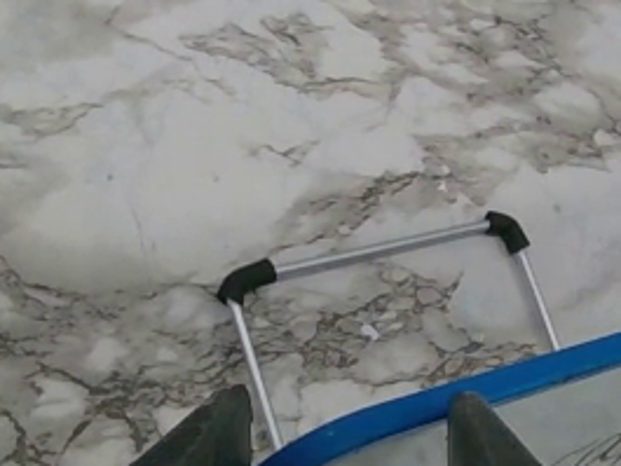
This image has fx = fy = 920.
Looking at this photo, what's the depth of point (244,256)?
The camera's distance to point (244,256) comes out to 38.8 cm.

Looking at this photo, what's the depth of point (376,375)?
The camera's distance to point (376,375) comes out to 39.0 cm.

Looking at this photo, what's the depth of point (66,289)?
The camera's distance to point (66,289) comes out to 35.7 cm.

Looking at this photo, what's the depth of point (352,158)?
The camera's distance to point (352,158) comes out to 42.6 cm.

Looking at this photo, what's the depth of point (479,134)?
The camera's distance to point (479,134) comes out to 45.9 cm.

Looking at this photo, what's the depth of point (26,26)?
The camera's distance to point (26,26) comes out to 39.1 cm.

